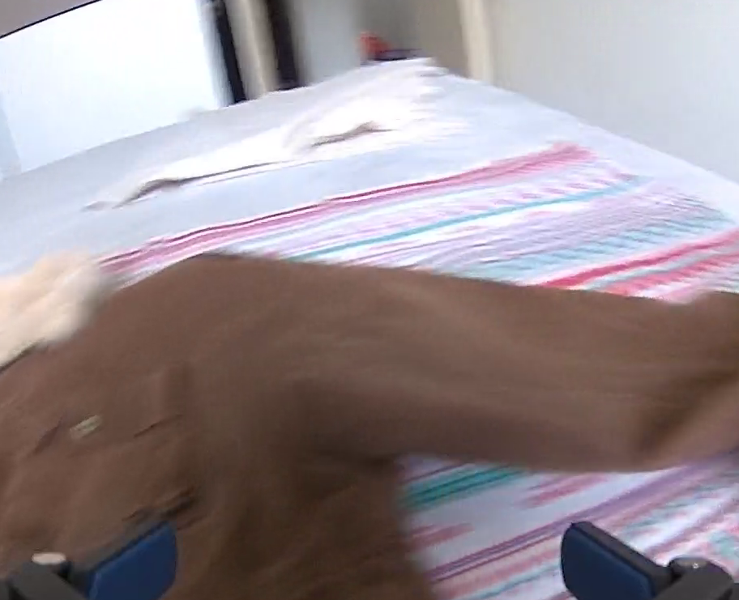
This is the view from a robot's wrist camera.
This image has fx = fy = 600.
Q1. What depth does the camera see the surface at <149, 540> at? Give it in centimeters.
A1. Approx. 10.8 cm.

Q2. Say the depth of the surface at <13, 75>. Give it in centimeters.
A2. Approx. 177.5 cm.

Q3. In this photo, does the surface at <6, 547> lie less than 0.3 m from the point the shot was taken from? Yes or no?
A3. Yes.

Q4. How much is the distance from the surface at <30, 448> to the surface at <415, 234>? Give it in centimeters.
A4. Approx. 33.9 cm.

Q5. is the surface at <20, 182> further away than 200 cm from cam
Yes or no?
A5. No.

